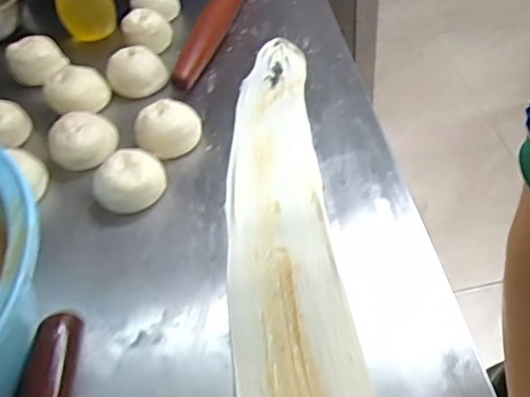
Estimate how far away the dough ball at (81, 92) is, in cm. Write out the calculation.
Edges: (43, 91), (111, 91)
True size: about 9.2 cm
Size in the image = 111 - 43 = 68 px
Focal length: about 520 px
Distance from the camera = focal length * true size / size in the image = 520 * 9.2 / 68 = 70.4 cm
